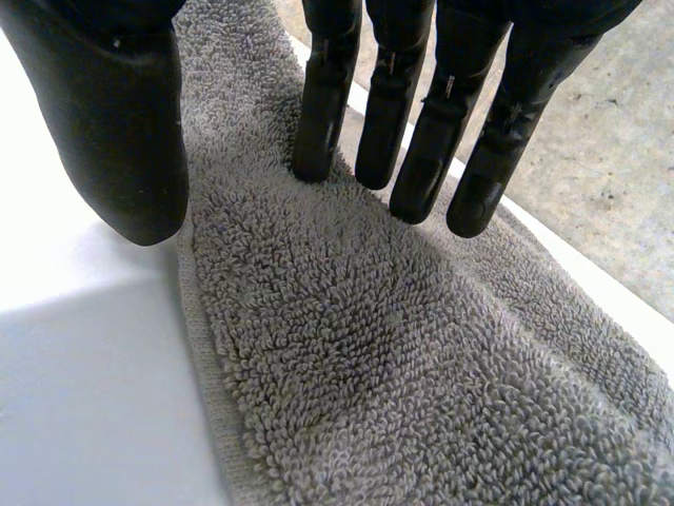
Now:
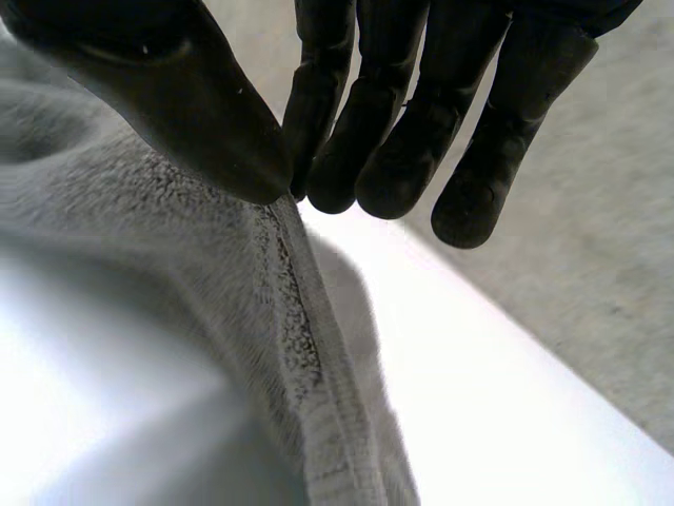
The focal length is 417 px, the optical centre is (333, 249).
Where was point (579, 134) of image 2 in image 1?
out of view
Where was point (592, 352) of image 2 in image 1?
out of view
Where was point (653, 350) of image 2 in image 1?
out of view
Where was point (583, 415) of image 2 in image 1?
out of view
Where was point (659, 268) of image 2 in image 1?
out of view
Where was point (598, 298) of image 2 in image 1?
out of view
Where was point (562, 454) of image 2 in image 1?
out of view
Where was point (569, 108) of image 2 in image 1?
out of view
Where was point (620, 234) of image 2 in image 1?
out of view
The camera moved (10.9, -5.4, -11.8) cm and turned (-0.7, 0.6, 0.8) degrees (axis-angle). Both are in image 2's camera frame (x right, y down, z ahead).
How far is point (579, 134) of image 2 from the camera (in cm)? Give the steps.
Same point in image 1: out of view, so can't triangulate
Depth ≈ 56.0 cm
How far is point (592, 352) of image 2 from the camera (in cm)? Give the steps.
Same point in image 1: out of view, so can't triangulate
Depth ≈ 59.7 cm
